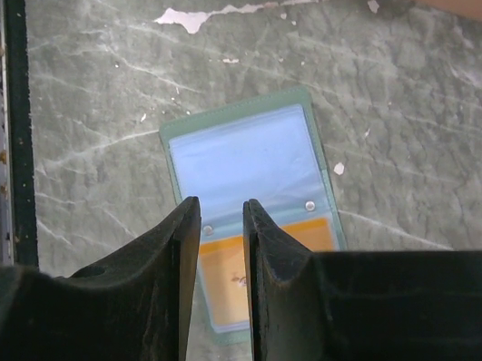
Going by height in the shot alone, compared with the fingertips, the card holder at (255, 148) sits higher.
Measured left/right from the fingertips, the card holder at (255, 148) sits 1.7 centimeters right.
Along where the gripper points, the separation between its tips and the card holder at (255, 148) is 7.5 centimeters.
